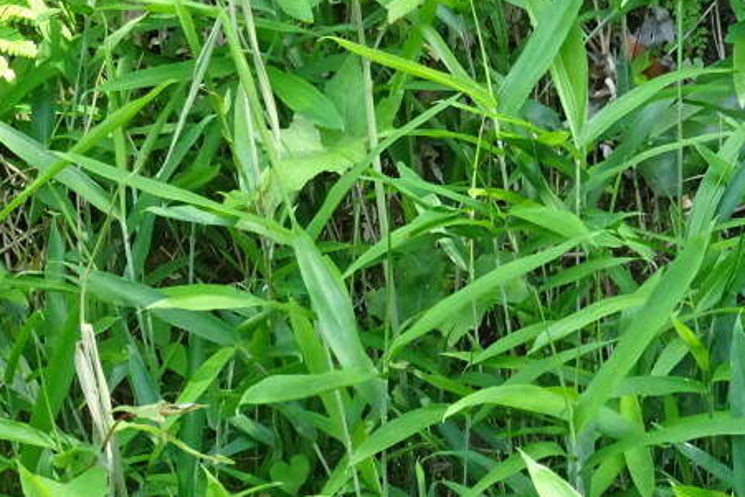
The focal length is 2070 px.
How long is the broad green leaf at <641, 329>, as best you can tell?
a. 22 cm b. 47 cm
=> a
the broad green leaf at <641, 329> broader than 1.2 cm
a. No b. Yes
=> b
